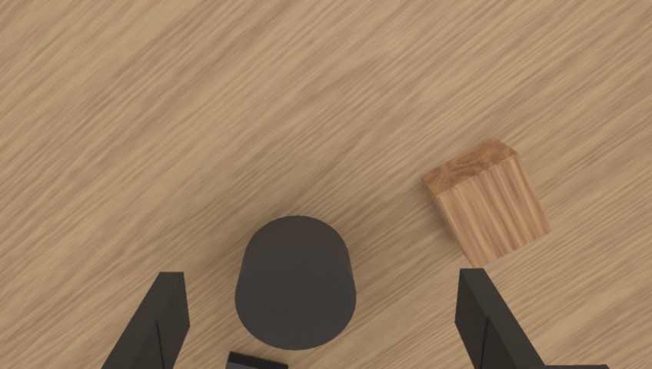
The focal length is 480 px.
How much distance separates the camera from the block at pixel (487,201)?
Around 7.8 inches
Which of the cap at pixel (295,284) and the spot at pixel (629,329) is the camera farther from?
The spot at pixel (629,329)
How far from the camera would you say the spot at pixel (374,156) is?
Around 8.6 inches
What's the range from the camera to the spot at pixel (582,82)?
Around 8.3 inches
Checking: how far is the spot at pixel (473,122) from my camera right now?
Around 8.5 inches
